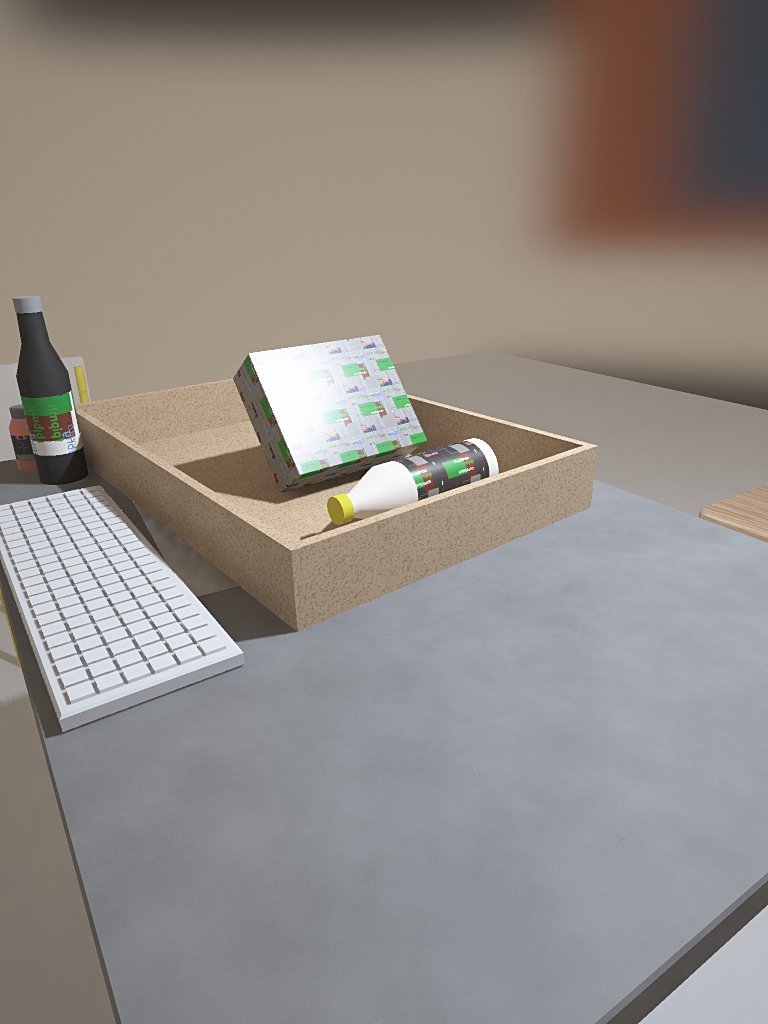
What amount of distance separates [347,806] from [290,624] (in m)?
0.199

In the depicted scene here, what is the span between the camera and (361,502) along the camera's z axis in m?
0.704

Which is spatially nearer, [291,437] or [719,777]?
[719,777]

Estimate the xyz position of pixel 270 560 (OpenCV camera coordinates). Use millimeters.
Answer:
(-94, 40, 567)

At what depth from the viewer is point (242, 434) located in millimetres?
1071

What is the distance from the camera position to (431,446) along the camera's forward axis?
0.967 m

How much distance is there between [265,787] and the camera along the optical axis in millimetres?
409

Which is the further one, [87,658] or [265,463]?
[265,463]

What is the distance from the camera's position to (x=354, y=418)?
857mm

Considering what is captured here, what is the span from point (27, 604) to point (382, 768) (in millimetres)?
352

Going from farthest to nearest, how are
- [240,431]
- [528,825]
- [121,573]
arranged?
[240,431]
[121,573]
[528,825]

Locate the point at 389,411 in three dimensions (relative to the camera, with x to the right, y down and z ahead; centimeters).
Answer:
(0.7, -13.1, 88.9)

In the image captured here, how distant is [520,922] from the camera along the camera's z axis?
329 mm

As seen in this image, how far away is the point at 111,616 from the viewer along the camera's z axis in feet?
1.832

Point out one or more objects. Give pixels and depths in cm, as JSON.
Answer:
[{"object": "bottle", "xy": [414, 479], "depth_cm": 72.4}]

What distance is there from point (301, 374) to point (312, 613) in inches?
14.74

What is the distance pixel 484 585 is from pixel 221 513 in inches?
9.84

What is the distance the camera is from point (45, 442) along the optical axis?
2.833 ft
